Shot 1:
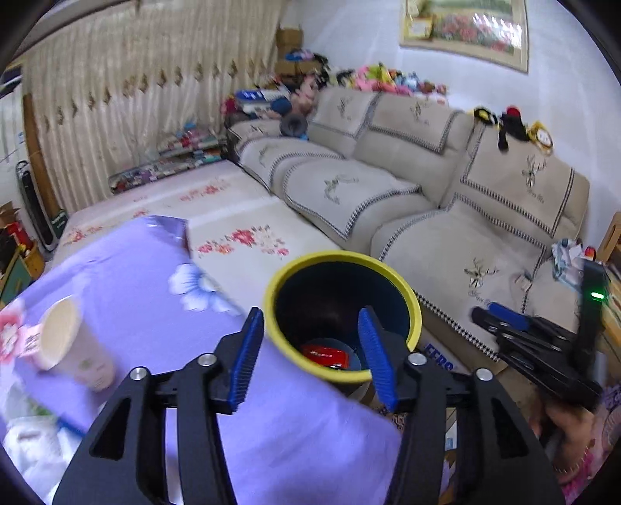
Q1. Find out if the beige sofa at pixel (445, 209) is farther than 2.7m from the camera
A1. nope

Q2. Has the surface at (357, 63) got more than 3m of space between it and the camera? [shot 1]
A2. nope

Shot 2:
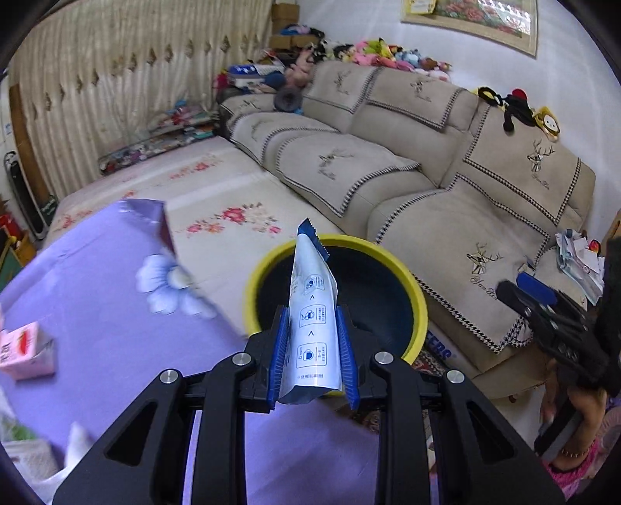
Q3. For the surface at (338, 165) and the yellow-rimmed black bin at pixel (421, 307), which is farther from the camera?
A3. the surface at (338, 165)

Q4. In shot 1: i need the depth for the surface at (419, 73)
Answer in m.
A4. 1.23m

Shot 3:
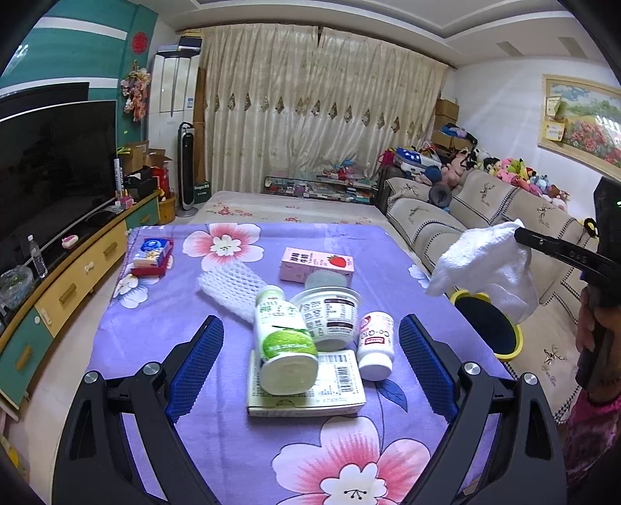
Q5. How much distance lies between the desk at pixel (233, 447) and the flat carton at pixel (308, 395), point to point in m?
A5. 0.10m

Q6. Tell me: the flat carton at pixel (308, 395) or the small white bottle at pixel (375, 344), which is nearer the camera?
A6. the flat carton

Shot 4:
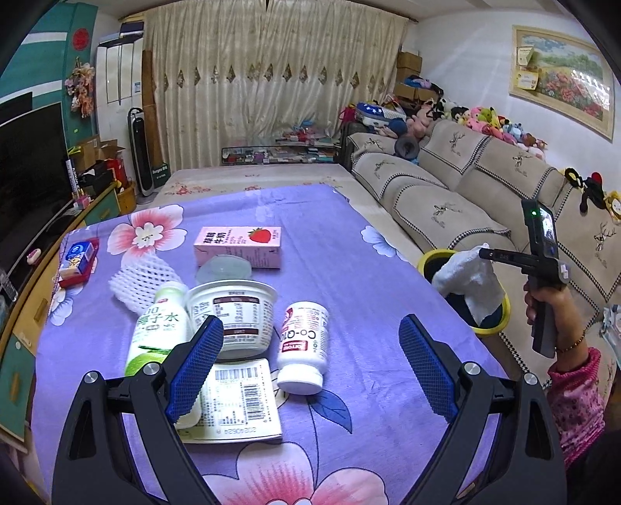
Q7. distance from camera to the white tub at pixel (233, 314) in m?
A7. 0.18m

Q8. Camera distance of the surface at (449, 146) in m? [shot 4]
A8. 1.63m

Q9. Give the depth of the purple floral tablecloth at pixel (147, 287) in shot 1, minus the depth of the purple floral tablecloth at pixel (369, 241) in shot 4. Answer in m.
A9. -0.13m

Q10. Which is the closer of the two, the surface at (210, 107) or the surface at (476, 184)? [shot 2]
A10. the surface at (476, 184)

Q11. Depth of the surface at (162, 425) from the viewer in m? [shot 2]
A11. 0.04m

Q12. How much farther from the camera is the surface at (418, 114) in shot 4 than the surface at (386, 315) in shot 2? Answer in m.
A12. 1.64m

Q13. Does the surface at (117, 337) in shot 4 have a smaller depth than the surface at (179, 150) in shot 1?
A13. yep

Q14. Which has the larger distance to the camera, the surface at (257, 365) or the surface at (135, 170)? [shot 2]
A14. the surface at (135, 170)

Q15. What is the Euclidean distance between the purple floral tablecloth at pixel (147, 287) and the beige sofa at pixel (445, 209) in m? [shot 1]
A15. 1.30m

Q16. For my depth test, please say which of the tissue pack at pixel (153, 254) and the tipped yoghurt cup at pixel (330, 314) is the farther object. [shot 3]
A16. the tissue pack

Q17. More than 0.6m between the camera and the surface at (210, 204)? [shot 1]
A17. yep

